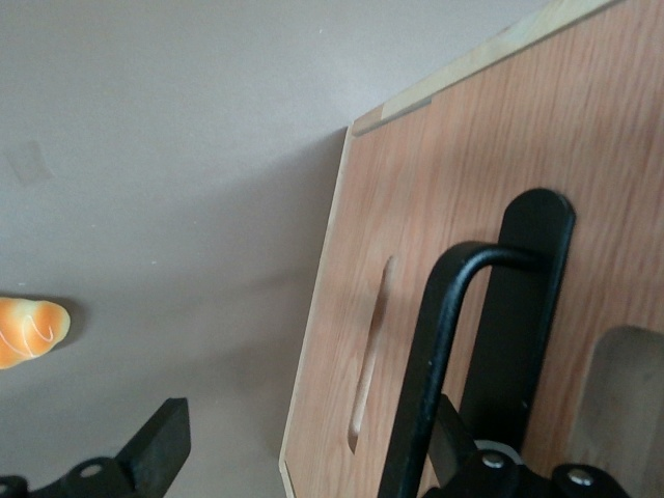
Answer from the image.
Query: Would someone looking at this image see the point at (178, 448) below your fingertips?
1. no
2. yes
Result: 2
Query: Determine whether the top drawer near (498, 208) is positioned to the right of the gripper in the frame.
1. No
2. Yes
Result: 2
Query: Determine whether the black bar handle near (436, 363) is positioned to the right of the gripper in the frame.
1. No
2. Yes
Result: 2
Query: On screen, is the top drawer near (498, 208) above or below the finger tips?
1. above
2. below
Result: 1
